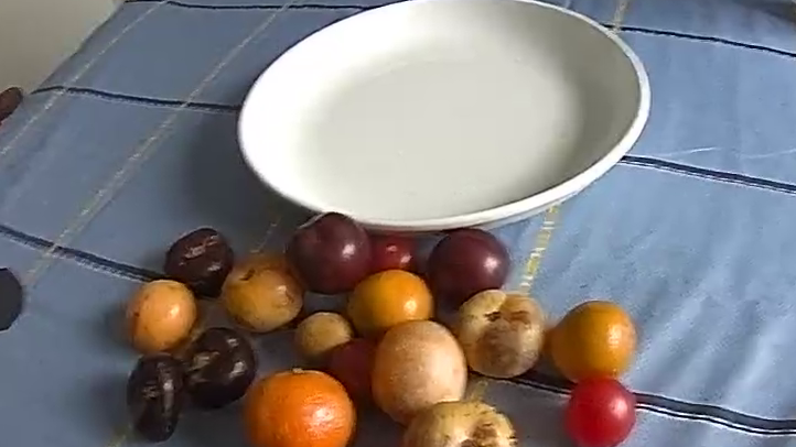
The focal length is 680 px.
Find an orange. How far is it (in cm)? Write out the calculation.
Pixel: (298, 414)
Edges: (244, 418), (355, 418)
Apparent span = 355 - 244 = 111 px
Physical span ~ 4.6 cm
Distance from the camera = focal length * physical span / apparent span = 680 * 4.6 / 111 = 28.2 cm
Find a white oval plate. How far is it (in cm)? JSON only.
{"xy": [444, 111], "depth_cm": 44.1}
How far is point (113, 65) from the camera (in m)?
0.598
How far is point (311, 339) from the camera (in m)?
0.320
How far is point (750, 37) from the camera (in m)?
0.459
